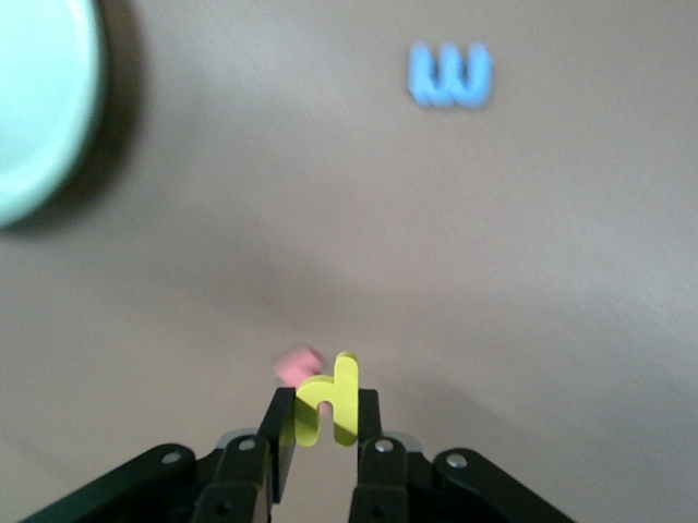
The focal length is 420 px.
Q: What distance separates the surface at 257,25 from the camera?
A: 22 cm.
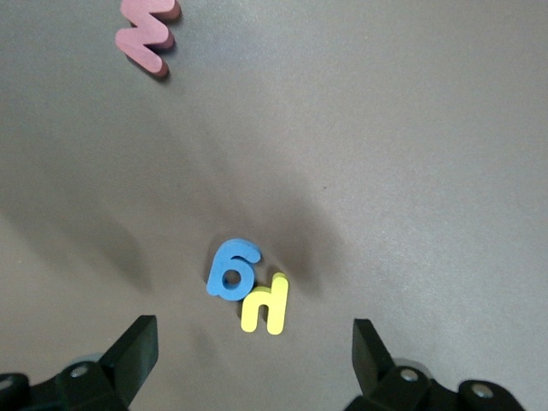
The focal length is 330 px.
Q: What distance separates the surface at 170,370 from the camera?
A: 19 cm.
